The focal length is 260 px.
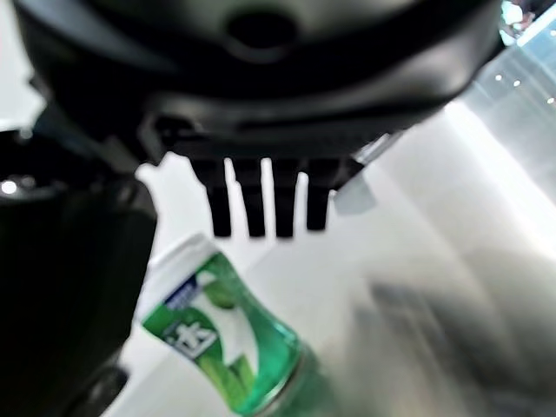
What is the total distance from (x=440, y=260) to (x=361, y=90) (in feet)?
0.322

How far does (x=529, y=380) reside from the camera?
0.213 ft

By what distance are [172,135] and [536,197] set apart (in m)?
0.141

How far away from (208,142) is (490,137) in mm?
191

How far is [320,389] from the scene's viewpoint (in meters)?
0.117

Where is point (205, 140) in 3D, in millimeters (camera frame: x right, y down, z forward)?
(-19, -20, 68)

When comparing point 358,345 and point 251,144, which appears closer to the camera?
point 251,144

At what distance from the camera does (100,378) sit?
0.210ft

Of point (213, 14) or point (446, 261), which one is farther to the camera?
point (446, 261)

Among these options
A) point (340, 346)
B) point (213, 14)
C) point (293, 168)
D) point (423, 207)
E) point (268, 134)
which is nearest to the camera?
point (213, 14)

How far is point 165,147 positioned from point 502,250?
0.122 metres

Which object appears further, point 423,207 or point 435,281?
point 423,207

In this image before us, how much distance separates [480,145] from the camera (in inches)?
6.75

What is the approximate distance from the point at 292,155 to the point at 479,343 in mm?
81

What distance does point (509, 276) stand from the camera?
89mm

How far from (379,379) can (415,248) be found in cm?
7.2

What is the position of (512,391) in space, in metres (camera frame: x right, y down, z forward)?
(0.060, 0.044, 0.066)

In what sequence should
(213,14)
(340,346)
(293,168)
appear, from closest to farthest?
(213,14) → (293,168) → (340,346)

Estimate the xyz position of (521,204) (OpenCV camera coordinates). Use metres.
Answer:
(0.102, -0.005, 0.109)

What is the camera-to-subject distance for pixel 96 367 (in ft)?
0.203

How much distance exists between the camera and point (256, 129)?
0.062m

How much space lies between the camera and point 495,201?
0.396ft

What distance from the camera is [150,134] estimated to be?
61 millimetres
